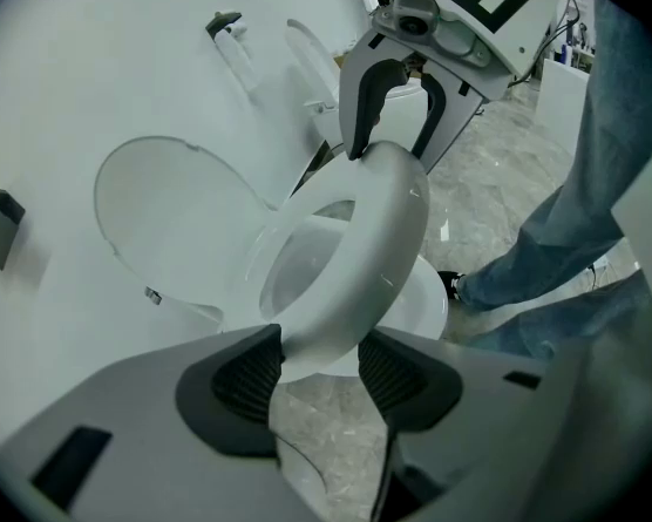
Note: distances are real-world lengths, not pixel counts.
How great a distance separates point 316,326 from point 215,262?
42.1cm

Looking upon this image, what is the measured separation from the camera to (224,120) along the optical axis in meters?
0.569

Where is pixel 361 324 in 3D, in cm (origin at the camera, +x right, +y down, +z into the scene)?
(1.8, 3.2, 8.6)

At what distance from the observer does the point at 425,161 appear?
0.120 metres

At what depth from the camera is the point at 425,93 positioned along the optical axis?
23.27 inches

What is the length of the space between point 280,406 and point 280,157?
1.281 meters

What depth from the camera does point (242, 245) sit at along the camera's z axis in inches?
18.13

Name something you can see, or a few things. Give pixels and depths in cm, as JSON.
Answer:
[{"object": "bowl", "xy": [422, 306], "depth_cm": 30.2}]

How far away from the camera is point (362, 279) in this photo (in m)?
0.084

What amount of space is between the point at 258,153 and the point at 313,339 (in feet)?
3.223

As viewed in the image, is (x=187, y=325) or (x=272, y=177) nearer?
(x=187, y=325)

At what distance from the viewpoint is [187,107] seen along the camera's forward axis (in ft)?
1.359

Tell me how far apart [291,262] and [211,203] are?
268 millimetres

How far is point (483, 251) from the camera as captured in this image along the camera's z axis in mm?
618

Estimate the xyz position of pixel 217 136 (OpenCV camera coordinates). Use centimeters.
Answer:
(-46.6, -52.6, 57.0)

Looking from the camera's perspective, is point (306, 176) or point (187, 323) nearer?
point (187, 323)

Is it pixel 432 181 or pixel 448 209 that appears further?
pixel 432 181

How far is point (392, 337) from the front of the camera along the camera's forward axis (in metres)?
0.076
